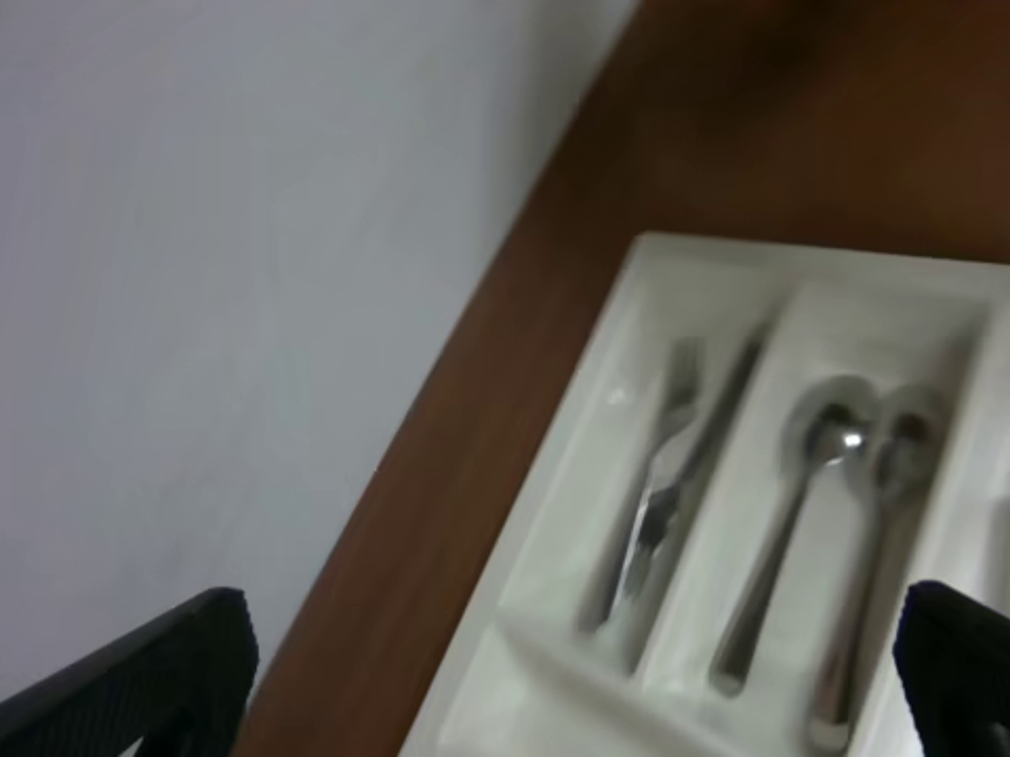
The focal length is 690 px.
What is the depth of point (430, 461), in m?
0.55
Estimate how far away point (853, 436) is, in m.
0.37
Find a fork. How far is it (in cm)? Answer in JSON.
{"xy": [651, 507], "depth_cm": 41.4}
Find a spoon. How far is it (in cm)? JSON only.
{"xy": [834, 413], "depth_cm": 38.1}
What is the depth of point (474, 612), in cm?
40.6
